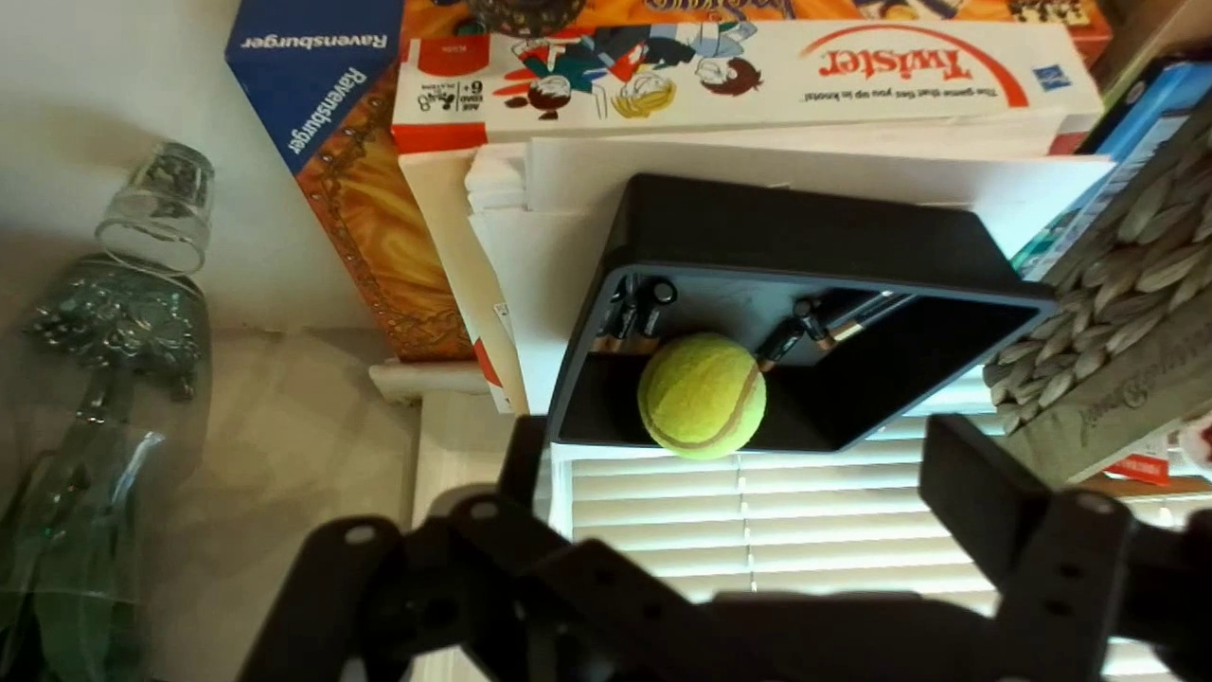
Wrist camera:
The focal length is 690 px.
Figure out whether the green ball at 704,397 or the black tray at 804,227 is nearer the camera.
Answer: Of the black tray at 804,227 and the green ball at 704,397, the one in front from the camera's view is the black tray.
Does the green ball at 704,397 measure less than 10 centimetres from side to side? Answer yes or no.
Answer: Yes.
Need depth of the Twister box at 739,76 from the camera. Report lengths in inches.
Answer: Along the camera's viewing axis, the Twister box at 739,76 is 10.4 inches out.
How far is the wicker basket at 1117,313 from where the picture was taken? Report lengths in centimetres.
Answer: Measured from the camera, the wicker basket at 1117,313 is 37.6 centimetres away.
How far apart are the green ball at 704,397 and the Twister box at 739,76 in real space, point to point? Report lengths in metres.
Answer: As the crow flies, the green ball at 704,397 to the Twister box at 739,76 is 0.140 metres.
